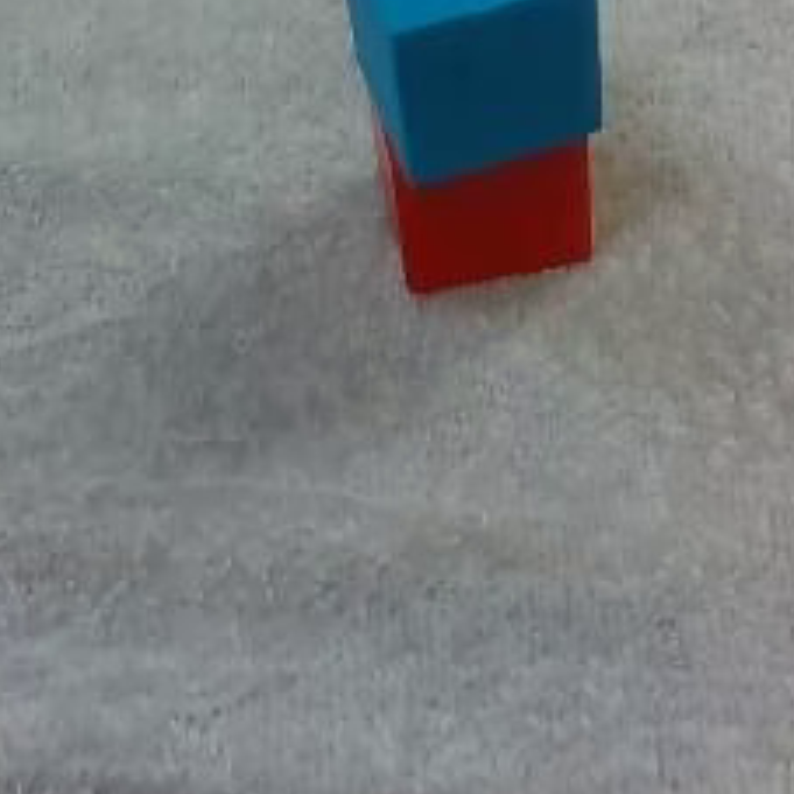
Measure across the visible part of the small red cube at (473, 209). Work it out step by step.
Actual span ≈ 4.0 cm
Edge pixels: (393, 209), (589, 209)
Apparent span = 589 - 393 = 196 px
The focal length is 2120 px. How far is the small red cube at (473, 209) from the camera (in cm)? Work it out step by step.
Depth = focal length × actual span / apparent span = 2120 × 4.0 / 196 = 43.3 cm
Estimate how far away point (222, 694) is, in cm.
37.5
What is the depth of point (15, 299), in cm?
45.1
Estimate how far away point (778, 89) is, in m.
0.47
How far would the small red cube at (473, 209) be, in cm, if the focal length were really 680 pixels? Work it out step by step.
Depth = focal length × actual span / apparent span = 680 × 4.0 / 196 = 13.9 cm
